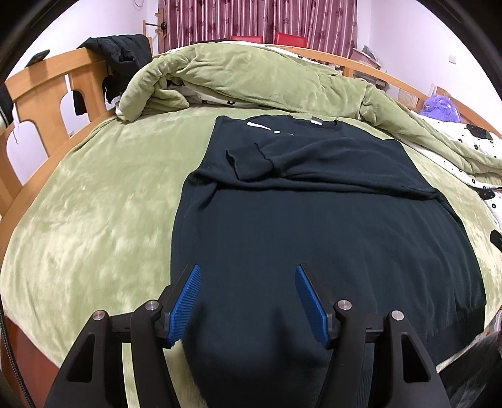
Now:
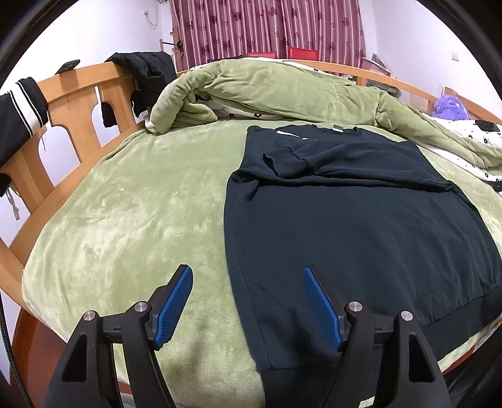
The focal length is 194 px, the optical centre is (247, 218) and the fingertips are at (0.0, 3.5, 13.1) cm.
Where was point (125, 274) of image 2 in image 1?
[81, 289]
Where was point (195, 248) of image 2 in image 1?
[144, 264]
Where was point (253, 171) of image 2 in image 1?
[211, 173]
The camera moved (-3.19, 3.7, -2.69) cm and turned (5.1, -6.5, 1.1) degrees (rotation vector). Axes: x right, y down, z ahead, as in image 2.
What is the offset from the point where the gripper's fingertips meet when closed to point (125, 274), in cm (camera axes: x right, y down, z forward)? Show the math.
Match in image 1: (81, 289)
Lens distortion: too large to triangulate
Depth by eye ≈ 20.2 cm
Right of the camera ≈ -15.4 cm
Down from the camera ≈ 7.1 cm
From the fingertips = (right, down, depth) - fingertips = (-15.4, 7.1, 20.2) - (0.0, 3.5, 13.1) = (-15.4, 3.6, 7.1) cm
Between the fingers? no
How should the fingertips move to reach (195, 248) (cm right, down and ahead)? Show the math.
Match in image 1: (144, 264)
Lens distortion: too large to triangulate
Depth by eye ≈ 22.9 cm
Right of the camera ≈ -6.4 cm
Down from the camera ≈ 3.6 cm
From the fingertips = (right, down, depth) - fingertips = (-6.4, 3.6, 22.9) - (0.0, 3.5, 13.1) = (-6.4, 0.1, 9.8) cm
Between the fingers? no
